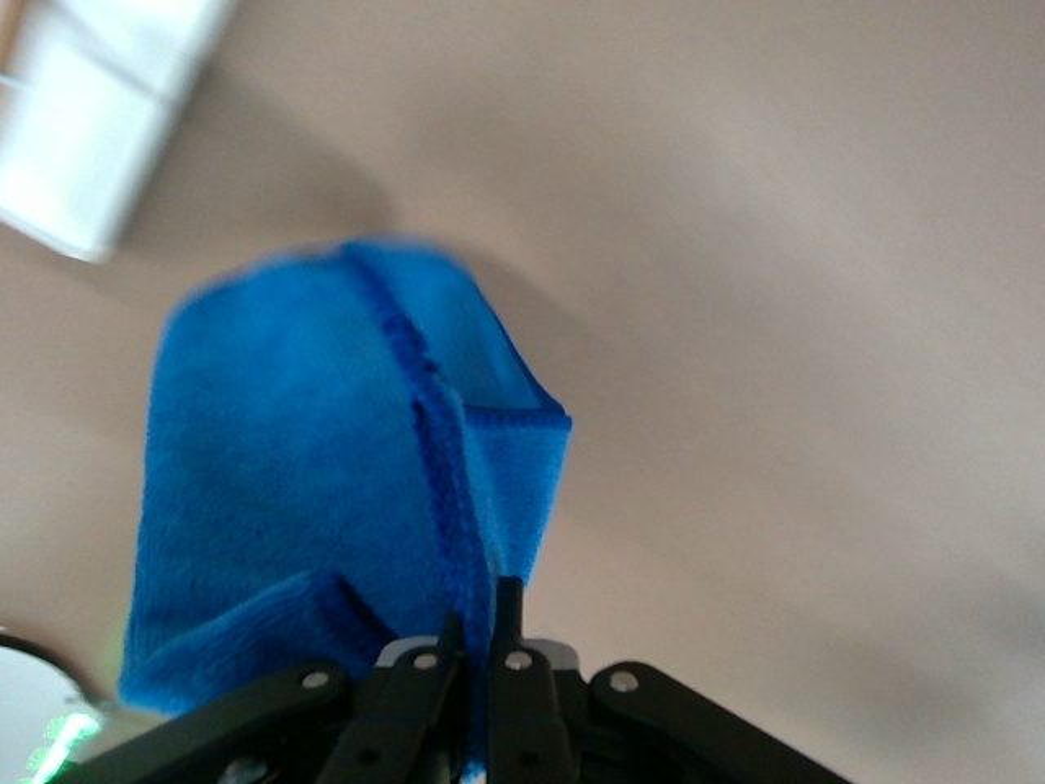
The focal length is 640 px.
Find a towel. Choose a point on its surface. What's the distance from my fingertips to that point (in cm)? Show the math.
Where the fingertips would meet: at (487, 638), depth ≈ 16.4 cm
Towel: at (356, 440), depth ≈ 26.1 cm
Ahead = object depth - fingertip depth = 26.1 - 16.4 = 9.7 cm
Right of the fingertips ≈ -6.0 cm
Down from the fingertips ≈ -4.5 cm
Total distance = sqrt(ahead^2 + right^2 + down^2) = sqrt(9.7^2 + (-6.0)^2 + (-4.5)^2) = 12.3 cm
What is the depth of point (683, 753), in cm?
9.3
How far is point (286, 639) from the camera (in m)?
0.187
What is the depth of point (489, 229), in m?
0.378
